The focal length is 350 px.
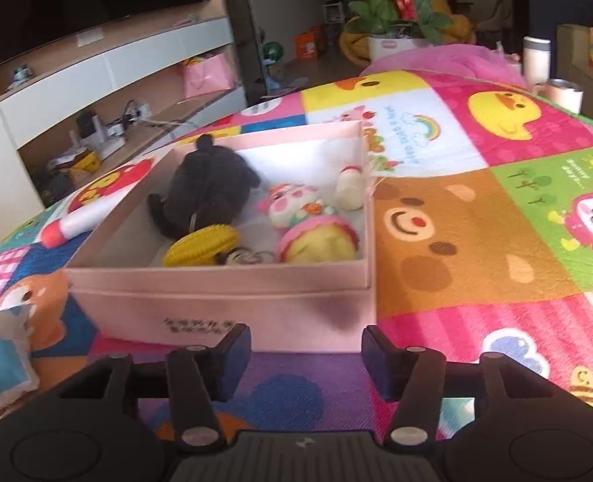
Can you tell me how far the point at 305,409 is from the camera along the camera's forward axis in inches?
6.81

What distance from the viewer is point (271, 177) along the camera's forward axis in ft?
1.098

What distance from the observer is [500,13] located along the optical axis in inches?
106.49

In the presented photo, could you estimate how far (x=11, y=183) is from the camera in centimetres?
93.5

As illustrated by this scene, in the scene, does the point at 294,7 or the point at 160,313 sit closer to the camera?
the point at 160,313

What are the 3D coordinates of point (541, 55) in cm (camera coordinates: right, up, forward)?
(55.5, 42.8, 58.4)

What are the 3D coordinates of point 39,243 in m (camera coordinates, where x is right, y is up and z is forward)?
(-0.345, -0.001, 0.385)

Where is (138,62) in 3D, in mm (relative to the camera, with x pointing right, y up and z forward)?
(-775, 873, 1455)

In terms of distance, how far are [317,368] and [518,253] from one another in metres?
0.200

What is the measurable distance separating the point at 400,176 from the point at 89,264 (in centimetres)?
31.4

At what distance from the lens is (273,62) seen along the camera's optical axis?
8.932 ft

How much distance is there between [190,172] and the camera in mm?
285

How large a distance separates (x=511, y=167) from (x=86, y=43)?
5.853 feet

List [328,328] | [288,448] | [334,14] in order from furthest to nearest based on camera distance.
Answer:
[334,14], [328,328], [288,448]

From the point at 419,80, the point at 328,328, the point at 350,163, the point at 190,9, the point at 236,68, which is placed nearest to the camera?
the point at 328,328

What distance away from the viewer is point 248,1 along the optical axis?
89.05 inches

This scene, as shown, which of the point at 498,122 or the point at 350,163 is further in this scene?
the point at 498,122

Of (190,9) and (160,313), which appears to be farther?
(190,9)

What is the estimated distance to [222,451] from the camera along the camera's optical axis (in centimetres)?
5.2

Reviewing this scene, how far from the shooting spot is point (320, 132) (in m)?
0.317

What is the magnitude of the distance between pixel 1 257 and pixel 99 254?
319mm

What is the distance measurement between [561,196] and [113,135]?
1.937 metres

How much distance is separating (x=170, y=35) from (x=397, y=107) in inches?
66.33
